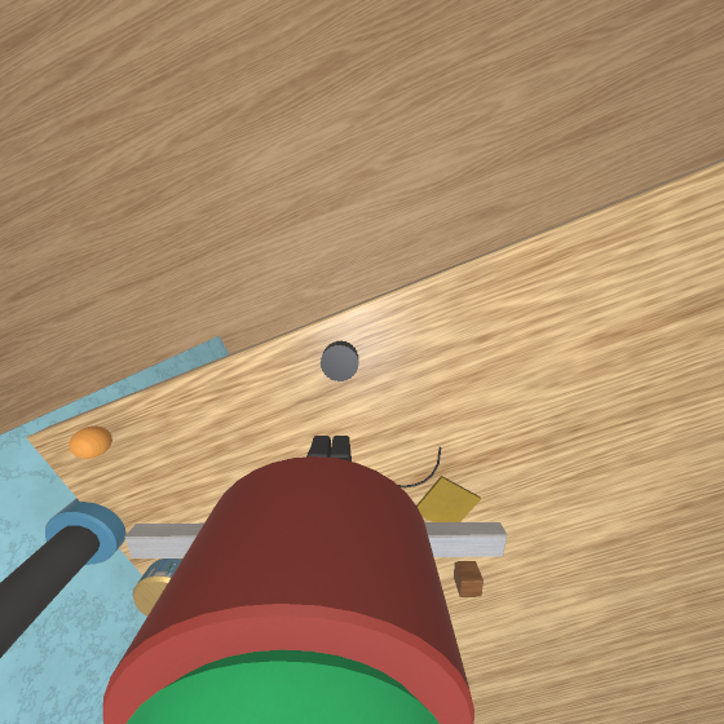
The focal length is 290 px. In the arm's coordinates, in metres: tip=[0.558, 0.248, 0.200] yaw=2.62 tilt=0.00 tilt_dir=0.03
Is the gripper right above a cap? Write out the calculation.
Cap: at (339, 361)
Where the gripper would land: (345, 357)
Gap right in the image: about -0.006 m
Gap up in the image: about -0.005 m
Image right, in the arm's axes = (cos(yaw), sin(yaw)) = (cos(2.62), sin(2.62)) = (-0.867, 0.498)
Image up, in the arm's axes = (-sin(yaw), cos(yaw)) = (-0.498, -0.867)
Move = gap right * image right + gap up * image up = -0.006 * (-0.867, 0.498) + (-0.005) * (-0.498, -0.867) = (0.008, 0.001) m
New position = tip + move = (0.558, 0.248) + (0.008, 0.001) = (0.566, 0.249) m
Distance to move = sqrt(0.008^2 + 0.001^2) = 0.008 m
Lined up (within 0.02 m)? 0.008 < 0.02, so yes
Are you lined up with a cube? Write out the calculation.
Cube: at (468, 579)
Where the gripper would land: (345, 357)
Gap right in the image: about 0.169 m
Gap up in the image: about -0.319 m
Image right, in the arm's axes = (cos(yaw), sin(yaw)) = (cos(2.62), sin(2.62)) = (-0.867, 0.498)
Image up, in the arm's axes = (-sin(yaw), cos(yaw)) = (-0.498, -0.867)
Move = gap right * image right + gap up * image up = 0.169 * (-0.867, 0.498) + (-0.319) * (-0.498, -0.867) = (0.012, 0.361) m
New position = tip + move = (0.558, 0.248) + (0.012, 0.361) = (0.570, 0.609) m
Distance to move = sqrt(0.012^2 + 0.361^2) = 0.361 m
Lined up (within 0.02 m)? 0.361 >= 0.02, so no
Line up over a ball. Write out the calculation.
Ball: at (91, 442)
Where the gripper would land: (345, 357)
Gap right in the image: about -0.287 m
Gap up in the image: about -0.100 m
Image right, in the arm's axes = (cos(yaw), sin(yaw)) = (cos(2.62), sin(2.62)) = (-0.867, 0.498)
Image up, in the arm's axes = (-sin(yaw), cos(yaw)) = (-0.498, -0.867)
Move = gap right * image right + gap up * image up = -0.287 * (-0.867, 0.498) + (-0.100) * (-0.498, -0.867) = (0.299, -0.056) m
New position = tip + move = (0.558, 0.248) + (0.299, -0.056) = (0.857, 0.192) m
Distance to move = sqrt(0.299^2 + (-0.056)^2) = 0.304 m
Lined up before the move (within 0.02 m)? 0.304 >= 0.02, so no
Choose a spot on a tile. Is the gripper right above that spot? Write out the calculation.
Tile: at (446, 502)
Where the gripper would land: (345, 357)
Gap right in the image: about 0.135 m
Gap up in the image: about -0.209 m
Image right, in the arm's axes = (cos(yaw), sin(yaw)) = (cos(2.62), sin(2.62)) = (-0.867, 0.498)
Image up, in the arm's axes = (-sin(yaw), cos(yaw)) = (-0.498, -0.867)
Move = gap right * image right + gap up * image up = 0.135 * (-0.867, 0.498) + (-0.209) * (-0.498, -0.867) = (-0.013, 0.248) m
New position = tip + move = (0.558, 0.248) + (-0.013, 0.248) = (0.545, 0.496) m
Distance to move = sqrt((-0.013)^2 + 0.248^2) = 0.248 m
Lined up (within 0.02 m)? 0.248 >= 0.02, so no
